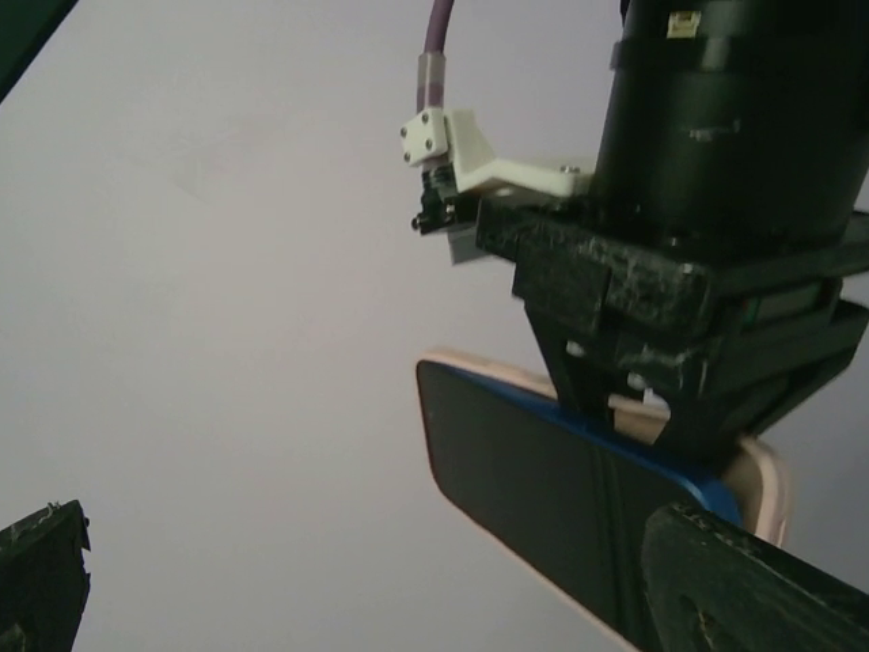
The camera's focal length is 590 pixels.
The TCP must translate sideways to align with the phone near (x=561, y=482), by 6.3 cm right.
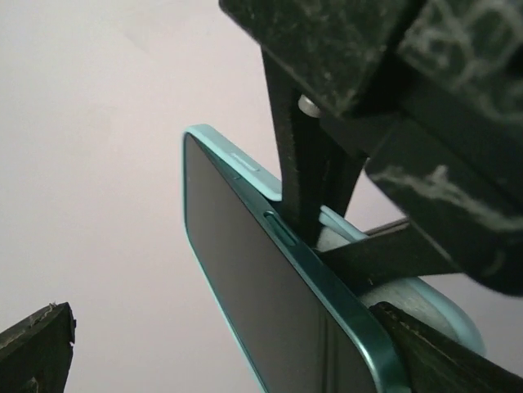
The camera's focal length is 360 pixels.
The TCP must translate sideways to align with the dark teal phone, by 2.7 cm right.
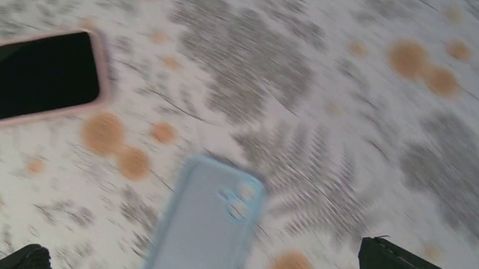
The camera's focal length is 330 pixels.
The TCP must translate sideways to align with the pink case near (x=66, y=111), by 12.9 cm left.
